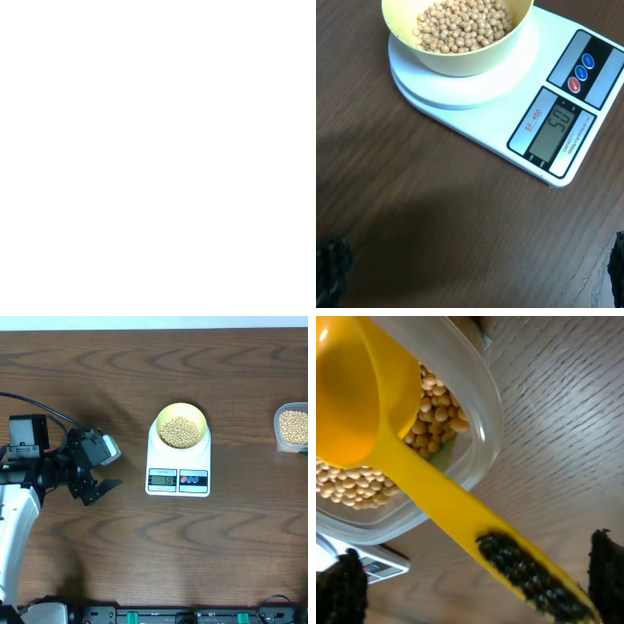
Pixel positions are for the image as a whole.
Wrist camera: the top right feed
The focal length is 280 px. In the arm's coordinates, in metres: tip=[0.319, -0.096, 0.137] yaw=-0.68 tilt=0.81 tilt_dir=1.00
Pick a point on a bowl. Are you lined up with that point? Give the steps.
Bowl: at (455, 62)
Spot straight below the gripper: (500, 255)
Offset right in the image ~ -0.028 m
Offset up in the image ~ 0.135 m
Image right, in the arm's axes = (cos(yaw), sin(yaw)) = (cos(-0.68), sin(-0.68)) = (0.778, -0.629)
Image up, in the arm's axes = (-sin(yaw), cos(yaw)) = (0.629, 0.778)
Move = offset right * image right + offset up * image up = -0.028 * (0.778, -0.629) + 0.135 * (0.629, 0.778) = (0.063, 0.123) m
New position = tip + move = (0.319, -0.096) + (0.063, 0.123) = (0.382, 0.027) m
Length of the move = sqrt(0.063**2 + 0.123**2) = 0.138 m
Lined up (within 0.02 m)? 0.138 >= 0.02, so no
